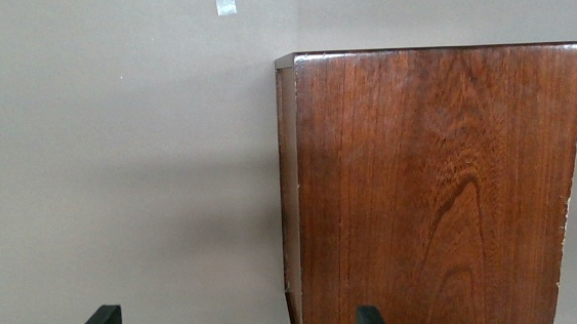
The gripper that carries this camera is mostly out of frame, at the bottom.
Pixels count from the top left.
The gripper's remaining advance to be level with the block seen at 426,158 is 19.0 centimeters.
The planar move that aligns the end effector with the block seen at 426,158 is 15.3 centimeters to the right and 5.2 centimeters up.
